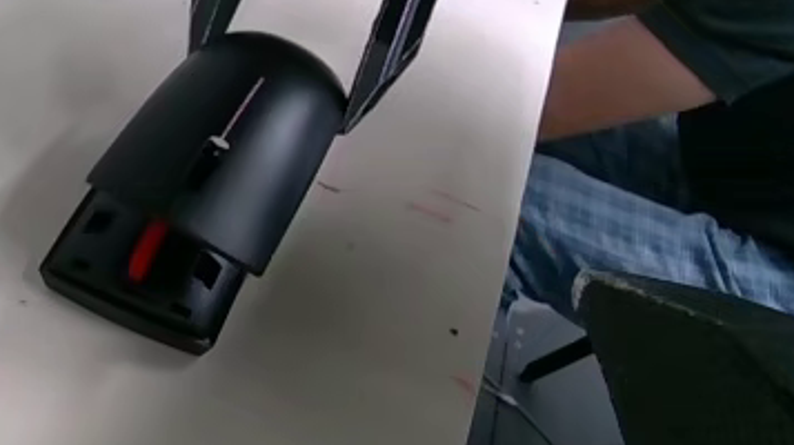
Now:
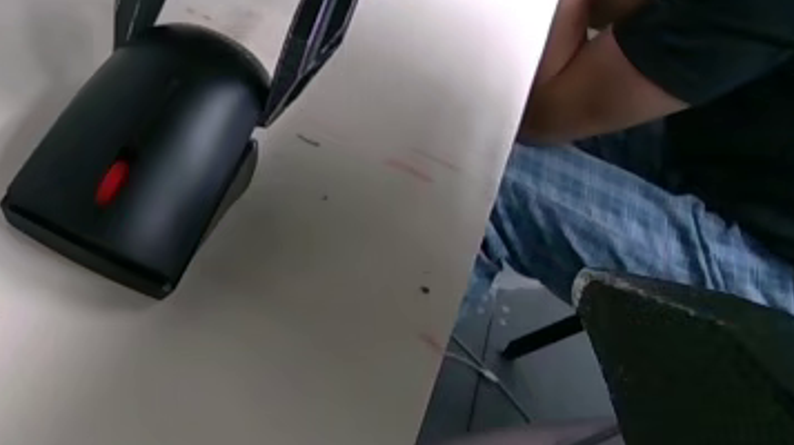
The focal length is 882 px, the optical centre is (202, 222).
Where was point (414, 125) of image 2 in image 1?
[431, 166]
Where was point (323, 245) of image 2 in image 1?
[352, 293]
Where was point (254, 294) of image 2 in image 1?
[289, 346]
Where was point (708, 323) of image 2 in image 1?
on the gripper
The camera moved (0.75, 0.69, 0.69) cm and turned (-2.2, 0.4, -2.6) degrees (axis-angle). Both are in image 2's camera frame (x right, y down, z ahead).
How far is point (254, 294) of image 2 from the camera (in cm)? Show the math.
Match in image 1: (289, 346)
Lens distortion: small
Corrected for the turn = (289, 346) rotated by (2.2, -0.4, 2.6) degrees = (277, 315)
Disparity in x = 277 − 254 = 23 px
Pixels from centre = 277 − 202 = 75 px
Depth = (focal length × move right − pixels from centre × move ahead) ÷ disparity = (882 × 0.75 − 75 × 0.69) ÷ 23 = (661.5 − 51.75) ÷ 23 = 609.75 ÷ 23 = 26.5 cm
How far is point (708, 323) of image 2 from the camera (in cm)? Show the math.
Match in image 1: it moves with the camera, so can't triangulate
Depth by eye ≈ 8.0 cm
